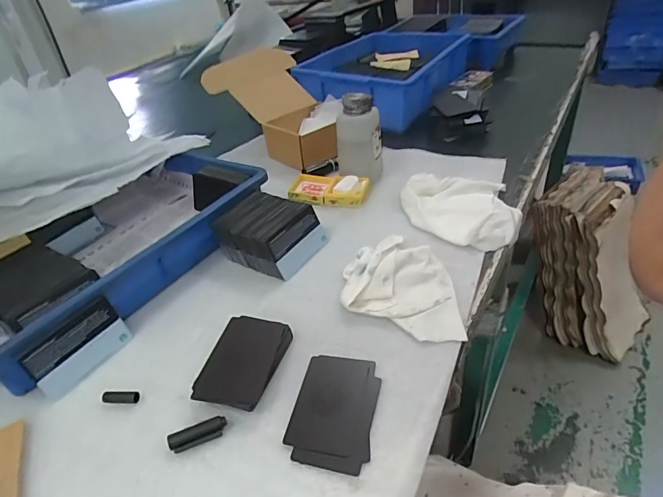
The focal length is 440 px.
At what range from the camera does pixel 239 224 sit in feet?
1.632

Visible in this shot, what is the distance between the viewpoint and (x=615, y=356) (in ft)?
4.052

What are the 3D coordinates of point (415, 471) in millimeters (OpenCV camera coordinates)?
(60, 160, 314)

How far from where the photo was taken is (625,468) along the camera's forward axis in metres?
1.037

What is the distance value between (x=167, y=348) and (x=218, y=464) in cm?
14.1

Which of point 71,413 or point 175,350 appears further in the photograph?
point 175,350

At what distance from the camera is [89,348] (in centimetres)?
42.3

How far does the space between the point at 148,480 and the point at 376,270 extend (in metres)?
0.267

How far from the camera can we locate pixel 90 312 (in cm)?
41.2

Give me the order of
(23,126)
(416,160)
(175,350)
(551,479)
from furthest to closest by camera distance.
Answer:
(551,479) → (416,160) → (23,126) → (175,350)

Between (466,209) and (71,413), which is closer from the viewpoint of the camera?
(71,413)

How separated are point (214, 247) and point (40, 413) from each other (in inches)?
9.34

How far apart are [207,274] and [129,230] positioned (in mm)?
173

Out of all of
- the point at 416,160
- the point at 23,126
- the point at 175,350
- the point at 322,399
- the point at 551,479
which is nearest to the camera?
the point at 322,399

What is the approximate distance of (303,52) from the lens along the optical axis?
92.8 centimetres

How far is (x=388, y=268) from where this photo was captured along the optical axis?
45.5cm

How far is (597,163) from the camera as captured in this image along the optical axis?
1827mm

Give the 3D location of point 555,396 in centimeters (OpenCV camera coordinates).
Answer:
(60.5, 40.0, 118.1)

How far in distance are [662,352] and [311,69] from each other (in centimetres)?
124.3

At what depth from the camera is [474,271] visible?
47.4 centimetres

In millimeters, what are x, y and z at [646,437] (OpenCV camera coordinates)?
(767, 460, 1064)

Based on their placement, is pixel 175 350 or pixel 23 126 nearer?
pixel 175 350

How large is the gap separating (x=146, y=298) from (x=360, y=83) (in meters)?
0.492
